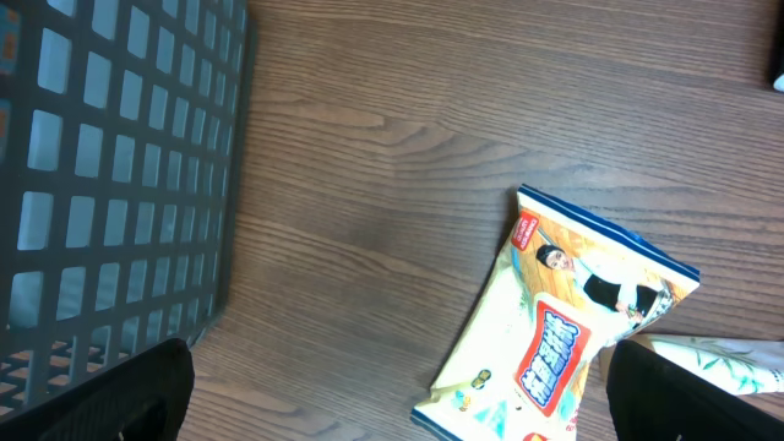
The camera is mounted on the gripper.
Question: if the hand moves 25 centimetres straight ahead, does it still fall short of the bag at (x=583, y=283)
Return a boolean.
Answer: false

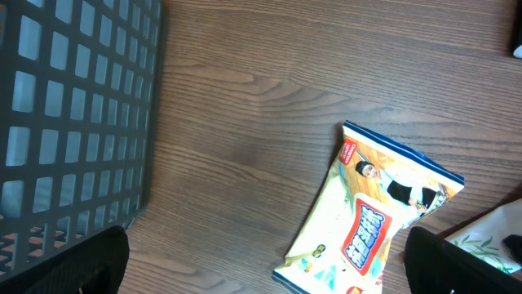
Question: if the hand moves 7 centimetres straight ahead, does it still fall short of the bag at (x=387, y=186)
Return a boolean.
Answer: true

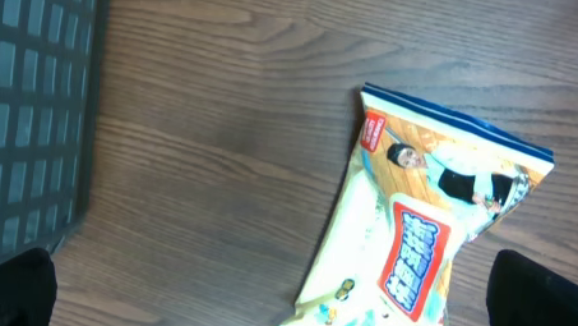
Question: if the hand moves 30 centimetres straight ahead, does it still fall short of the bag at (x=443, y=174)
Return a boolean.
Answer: false

